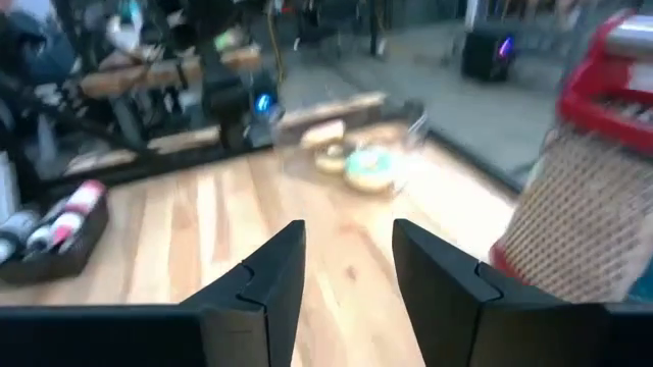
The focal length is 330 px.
[INFO] distance camera to the spot at pixel column 510, row 166: 210.0 cm
[INFO] the spot at pixel column 584, row 330 ↔ the spot at pixel column 392, row 72 distance: 429.8 cm
[INFO] the spot at pixel column 27, row 282 range from camera: 41.6 cm
[INFO] distance between the spot at pixel column 235, row 102 and the spot at pixel column 528, row 158: 215.4 cm
